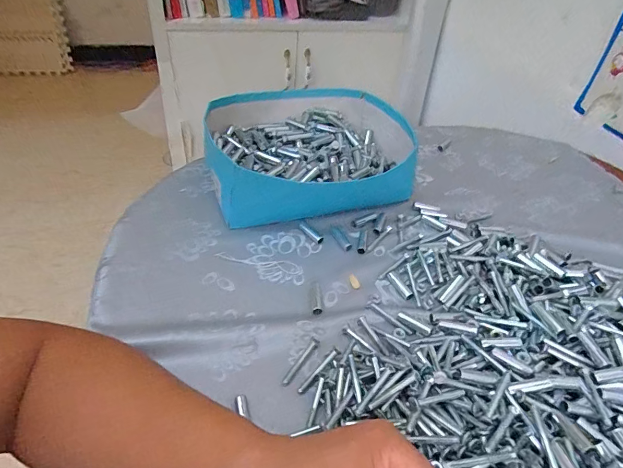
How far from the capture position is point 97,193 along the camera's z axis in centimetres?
171.1

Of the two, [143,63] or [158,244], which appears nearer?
[158,244]

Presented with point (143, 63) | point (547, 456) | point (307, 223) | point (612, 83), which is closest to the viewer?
point (547, 456)

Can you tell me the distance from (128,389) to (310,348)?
17.4 cm

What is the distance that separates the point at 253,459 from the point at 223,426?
0.105 ft

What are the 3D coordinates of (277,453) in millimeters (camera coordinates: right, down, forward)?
(-21, 137, 247)

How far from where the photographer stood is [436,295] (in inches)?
18.12

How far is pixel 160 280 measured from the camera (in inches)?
17.82

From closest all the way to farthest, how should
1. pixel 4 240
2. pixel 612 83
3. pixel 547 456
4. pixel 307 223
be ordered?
1. pixel 547 456
2. pixel 307 223
3. pixel 612 83
4. pixel 4 240

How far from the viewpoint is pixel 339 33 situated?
1184 mm

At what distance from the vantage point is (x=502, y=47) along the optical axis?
101.5 centimetres

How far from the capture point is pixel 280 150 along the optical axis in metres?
0.59

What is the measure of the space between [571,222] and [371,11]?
3.259 ft

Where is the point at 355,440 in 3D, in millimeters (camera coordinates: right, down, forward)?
(27, 126, 242)

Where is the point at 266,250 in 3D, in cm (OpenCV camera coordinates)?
(-5.7, 2.2, 50.1)

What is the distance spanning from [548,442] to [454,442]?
78mm

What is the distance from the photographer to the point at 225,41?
3.627ft

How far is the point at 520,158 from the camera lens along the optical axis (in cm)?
72.7

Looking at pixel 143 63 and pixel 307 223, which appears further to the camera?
pixel 143 63

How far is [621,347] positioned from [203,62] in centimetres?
119.4

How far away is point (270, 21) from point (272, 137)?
65.6 cm

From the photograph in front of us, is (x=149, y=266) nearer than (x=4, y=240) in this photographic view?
Yes

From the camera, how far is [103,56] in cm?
236.7
